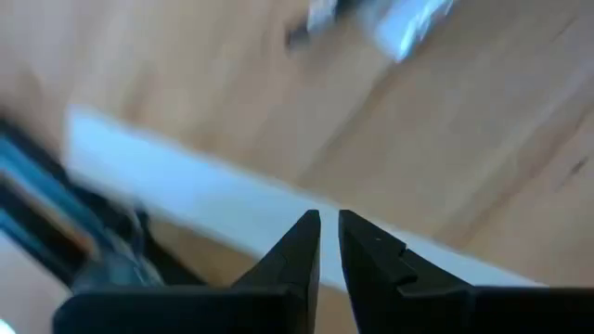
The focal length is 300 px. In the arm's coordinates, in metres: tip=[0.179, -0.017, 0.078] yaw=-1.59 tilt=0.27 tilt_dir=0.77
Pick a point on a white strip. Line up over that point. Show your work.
White strip: pixel (239, 208)
Going straight down, the gripper lands at: (342, 177)
Error right in the picture ≈ -0.073 m
Error up in the picture ≈ -0.025 m
Picture right, in the arm's axes = (cos(yaw), sin(yaw)) = (cos(-1.59), sin(-1.59)) = (-0.019, -1.000)
Picture up, in the arm's axes = (-sin(yaw), cos(yaw)) = (1.000, -0.019)
Move = error right · picture right + error up · picture up = -0.073 · (-0.019, -1.000) + (-0.025) · (1.000, -0.019) = (-0.024, 0.073) m
Goal = tip + move = (0.179, -0.017) + (-0.024, 0.073) = (0.155, 0.056) m
Length of the move = √((-0.024)² + 0.073²) = 0.077 m
Lined up already (within 0.02 m)? 0.077 ≥ 0.02, so no
